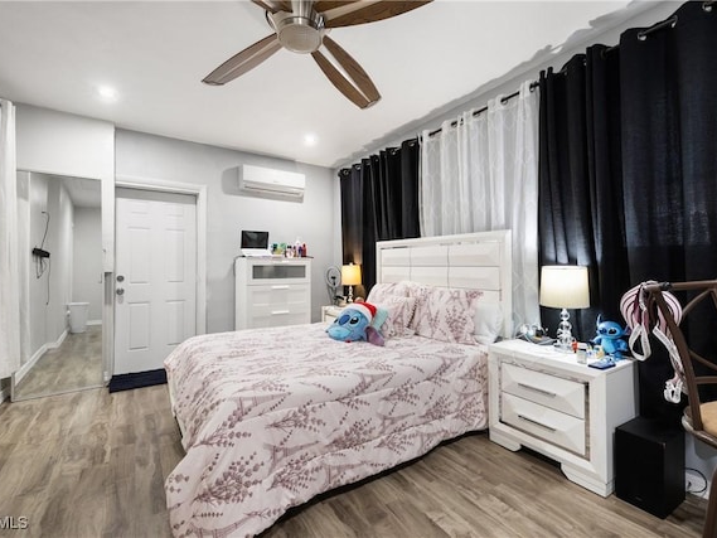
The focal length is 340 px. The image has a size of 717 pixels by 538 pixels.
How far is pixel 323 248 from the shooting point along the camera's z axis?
487 cm

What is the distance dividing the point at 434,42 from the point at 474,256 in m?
1.54

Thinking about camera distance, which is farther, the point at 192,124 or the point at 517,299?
the point at 192,124

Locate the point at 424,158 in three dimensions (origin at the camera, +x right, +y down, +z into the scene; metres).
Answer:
(0.63, -1.08, 3.35)

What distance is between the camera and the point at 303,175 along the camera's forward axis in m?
4.47

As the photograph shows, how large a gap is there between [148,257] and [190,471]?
3059 millimetres

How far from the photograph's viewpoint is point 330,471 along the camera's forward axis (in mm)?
1665

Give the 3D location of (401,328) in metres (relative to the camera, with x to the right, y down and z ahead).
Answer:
(0.34, 0.49, 2.81)

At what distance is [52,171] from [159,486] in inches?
119

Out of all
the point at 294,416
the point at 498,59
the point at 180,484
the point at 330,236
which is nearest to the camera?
the point at 180,484

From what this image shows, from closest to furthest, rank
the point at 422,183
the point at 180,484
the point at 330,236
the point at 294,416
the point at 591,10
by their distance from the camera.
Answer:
the point at 180,484
the point at 294,416
the point at 591,10
the point at 422,183
the point at 330,236

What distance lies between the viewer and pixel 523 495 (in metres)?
1.74

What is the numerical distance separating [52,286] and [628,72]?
15.8ft

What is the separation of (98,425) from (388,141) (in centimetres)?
379

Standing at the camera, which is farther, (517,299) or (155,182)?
(155,182)

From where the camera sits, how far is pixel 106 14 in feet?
6.23

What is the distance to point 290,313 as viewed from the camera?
411 cm

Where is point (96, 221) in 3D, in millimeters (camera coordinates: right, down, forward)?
(-2648, -484, 3305)

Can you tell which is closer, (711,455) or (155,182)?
(711,455)

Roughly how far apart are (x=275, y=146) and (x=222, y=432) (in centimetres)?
344

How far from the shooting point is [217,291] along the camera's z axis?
4.00 metres

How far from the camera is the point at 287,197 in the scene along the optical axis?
4535 millimetres

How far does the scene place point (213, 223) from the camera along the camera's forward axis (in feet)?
13.1
